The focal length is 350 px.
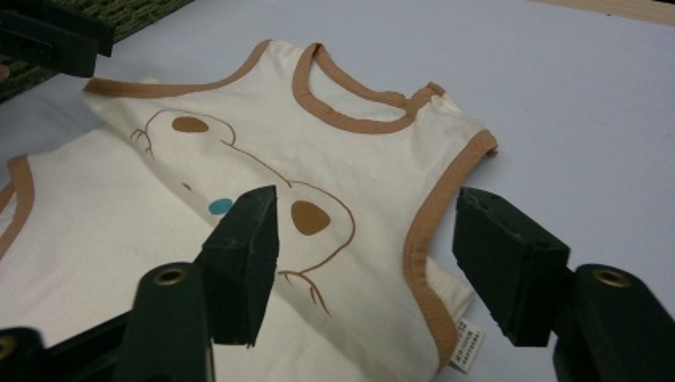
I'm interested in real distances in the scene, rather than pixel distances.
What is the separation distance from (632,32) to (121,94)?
387mm

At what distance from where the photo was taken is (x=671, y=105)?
8.58 inches

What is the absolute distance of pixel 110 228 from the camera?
20.2 centimetres

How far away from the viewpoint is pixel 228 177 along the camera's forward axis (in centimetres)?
20.3

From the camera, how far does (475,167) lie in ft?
0.67

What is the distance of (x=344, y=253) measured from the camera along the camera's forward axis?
0.564 feet

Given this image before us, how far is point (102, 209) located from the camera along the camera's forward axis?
0.21 m

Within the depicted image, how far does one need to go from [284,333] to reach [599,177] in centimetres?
18.9

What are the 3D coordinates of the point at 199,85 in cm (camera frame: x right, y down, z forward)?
(-10.8, -8.3, 27.1)

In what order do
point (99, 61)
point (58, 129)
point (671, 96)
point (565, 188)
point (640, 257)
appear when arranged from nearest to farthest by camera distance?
point (640, 257), point (565, 188), point (671, 96), point (58, 129), point (99, 61)

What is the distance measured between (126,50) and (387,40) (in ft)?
0.82

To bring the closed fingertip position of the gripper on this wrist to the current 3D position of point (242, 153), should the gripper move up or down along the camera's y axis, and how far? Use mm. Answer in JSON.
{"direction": "up", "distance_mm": 30}

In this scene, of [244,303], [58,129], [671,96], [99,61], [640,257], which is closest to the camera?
[244,303]

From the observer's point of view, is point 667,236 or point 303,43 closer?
point 667,236

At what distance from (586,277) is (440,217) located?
115 mm

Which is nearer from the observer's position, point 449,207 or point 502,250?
point 502,250

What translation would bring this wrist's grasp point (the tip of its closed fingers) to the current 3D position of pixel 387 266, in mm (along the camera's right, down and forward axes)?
(16, 31, 57)

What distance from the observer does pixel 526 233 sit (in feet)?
0.24

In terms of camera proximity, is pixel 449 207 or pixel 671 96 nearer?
pixel 449 207

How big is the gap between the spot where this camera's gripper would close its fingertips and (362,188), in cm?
9.3

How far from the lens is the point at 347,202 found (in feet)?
0.65

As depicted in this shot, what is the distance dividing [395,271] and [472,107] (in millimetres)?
134

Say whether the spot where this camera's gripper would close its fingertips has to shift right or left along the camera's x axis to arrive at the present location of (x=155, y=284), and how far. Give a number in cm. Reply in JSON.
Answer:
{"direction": "left", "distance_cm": 4.3}

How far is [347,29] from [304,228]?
0.714ft

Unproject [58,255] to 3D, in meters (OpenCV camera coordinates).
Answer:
(-0.157, 0.037, 0.193)

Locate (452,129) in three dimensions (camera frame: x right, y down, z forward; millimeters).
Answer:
(69, -36, 207)

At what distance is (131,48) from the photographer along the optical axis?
0.34m
